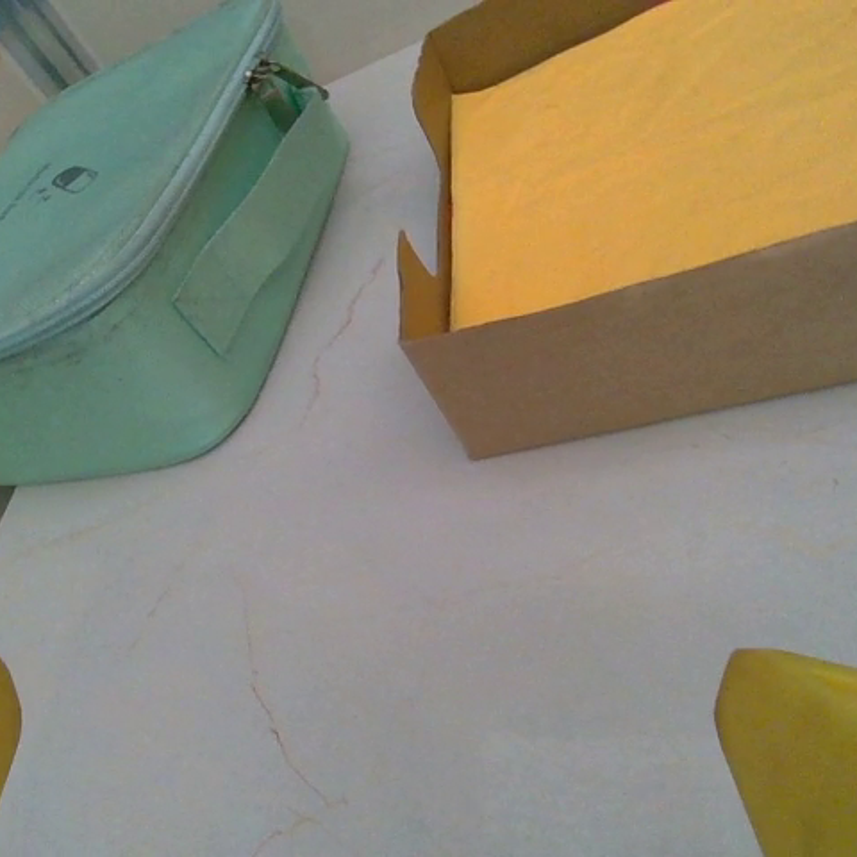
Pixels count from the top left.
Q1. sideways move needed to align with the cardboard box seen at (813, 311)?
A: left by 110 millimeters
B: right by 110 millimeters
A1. B: right by 110 millimeters

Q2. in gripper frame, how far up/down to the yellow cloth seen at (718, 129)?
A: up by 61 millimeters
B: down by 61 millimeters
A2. A: up by 61 millimeters

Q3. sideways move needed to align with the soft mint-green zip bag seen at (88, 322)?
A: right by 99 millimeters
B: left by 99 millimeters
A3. B: left by 99 millimeters

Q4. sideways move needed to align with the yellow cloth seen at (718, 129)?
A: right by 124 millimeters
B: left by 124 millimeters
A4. A: right by 124 millimeters

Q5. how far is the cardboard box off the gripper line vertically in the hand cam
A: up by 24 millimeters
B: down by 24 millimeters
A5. A: up by 24 millimeters

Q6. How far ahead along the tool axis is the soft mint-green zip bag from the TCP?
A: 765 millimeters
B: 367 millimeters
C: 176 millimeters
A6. C: 176 millimeters

